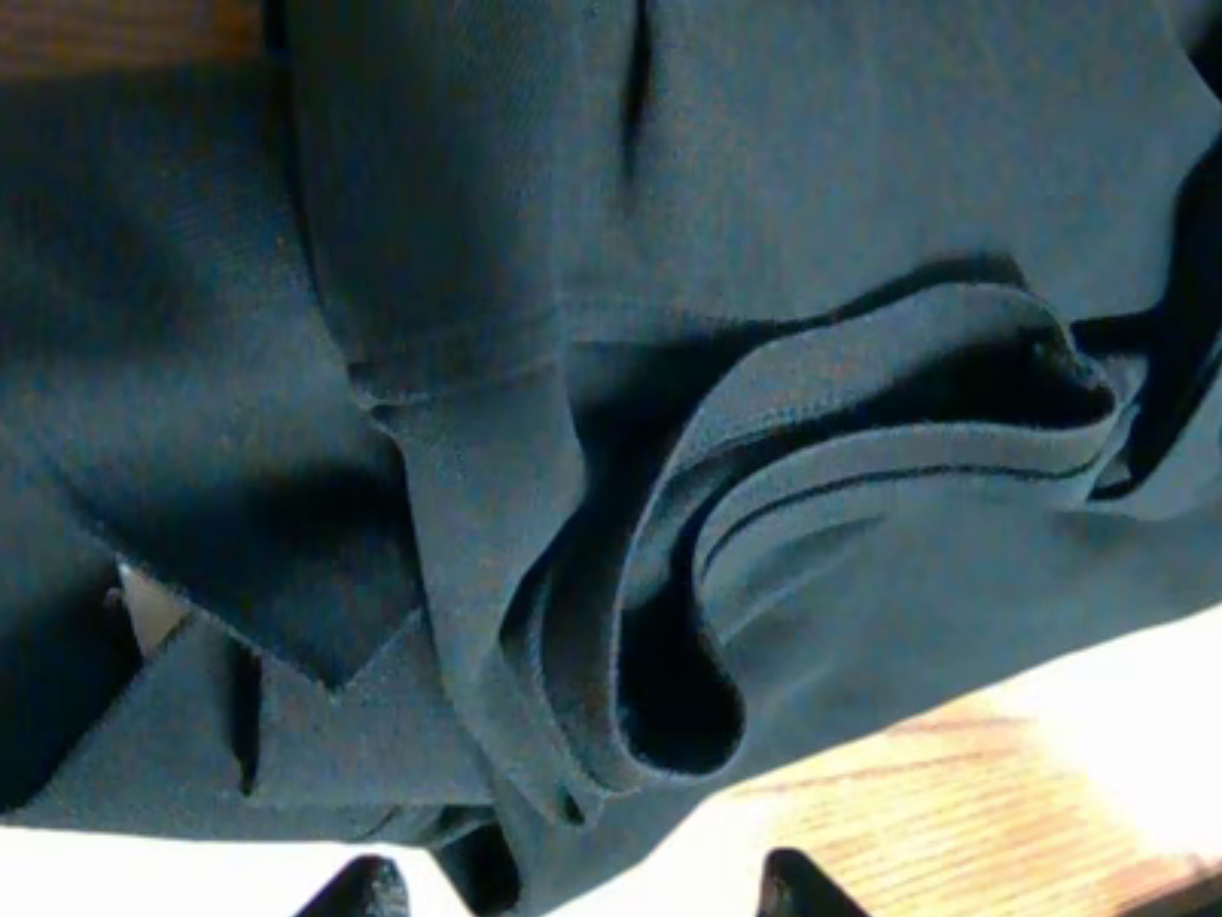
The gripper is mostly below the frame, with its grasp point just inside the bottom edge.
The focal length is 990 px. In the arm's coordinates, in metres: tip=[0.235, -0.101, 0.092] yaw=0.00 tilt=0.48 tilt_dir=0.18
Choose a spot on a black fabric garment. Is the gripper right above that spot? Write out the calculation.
Black fabric garment: pixel (668, 370)
Spot straight below the gripper: (344, 620)
Offset right in the picture: about 0.066 m
Offset up in the picture: about 0.032 m
Picture right, in the arm's axes = (cos(yaw), sin(yaw)) = (cos(0.00), sin(0.00)) = (1.000, 0.000)
Picture up, in the arm's axes = (-sin(yaw), cos(yaw)) = (0.000, 1.000)
Move = offset right * picture right + offset up * picture up = 0.066 * (1.000, 0.000) + 0.032 * (0.000, 1.000) = (0.066, 0.032) m
Goal = tip + move = (0.235, -0.101) + (0.066, 0.032) = (0.301, -0.069) m
Distance to move = sqrt(0.066^2 + 0.032^2) = 0.073 m
Lined up (within 0.02 m)? 0.073 >= 0.02, so no
